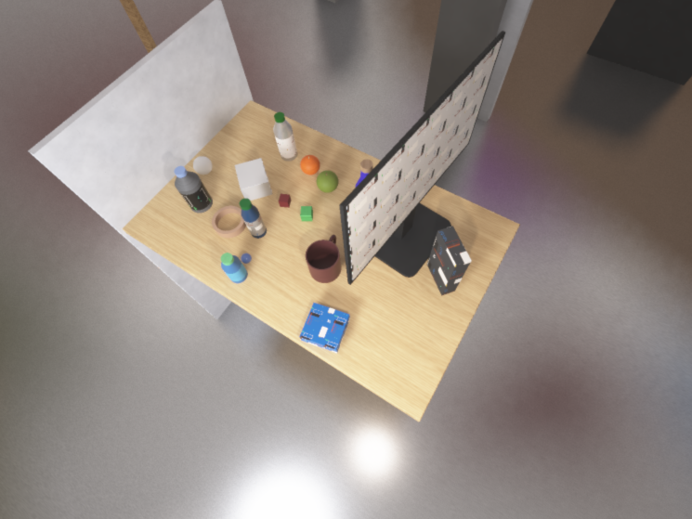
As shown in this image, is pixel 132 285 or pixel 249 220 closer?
pixel 249 220

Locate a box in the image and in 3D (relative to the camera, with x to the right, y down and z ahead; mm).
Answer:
(253, 179), at (-272, -235, 1163)

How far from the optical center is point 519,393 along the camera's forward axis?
174.6 cm

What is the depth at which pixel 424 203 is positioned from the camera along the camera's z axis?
1174mm

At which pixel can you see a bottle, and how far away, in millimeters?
(253, 218), 1057 millimeters

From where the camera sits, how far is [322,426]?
1725 millimetres

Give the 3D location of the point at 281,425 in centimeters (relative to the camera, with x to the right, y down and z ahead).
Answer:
(-27.7, 72.0, 173.5)

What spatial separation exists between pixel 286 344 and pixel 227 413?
1.269 feet

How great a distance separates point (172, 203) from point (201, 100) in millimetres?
326

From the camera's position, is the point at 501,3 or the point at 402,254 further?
the point at 501,3

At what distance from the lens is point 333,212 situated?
1.176 meters

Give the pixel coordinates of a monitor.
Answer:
(413, 179)

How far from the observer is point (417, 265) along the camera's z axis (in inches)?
42.38

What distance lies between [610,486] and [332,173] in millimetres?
1642

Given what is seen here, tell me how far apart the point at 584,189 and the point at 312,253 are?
6.054 feet

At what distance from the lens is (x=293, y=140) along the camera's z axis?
120.7 centimetres

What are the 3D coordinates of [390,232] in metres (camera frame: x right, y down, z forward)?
(0.106, -0.064, 0.935)

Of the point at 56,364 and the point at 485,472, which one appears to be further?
the point at 56,364

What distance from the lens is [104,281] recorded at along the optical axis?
207.9cm

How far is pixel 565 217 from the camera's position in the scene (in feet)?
6.950
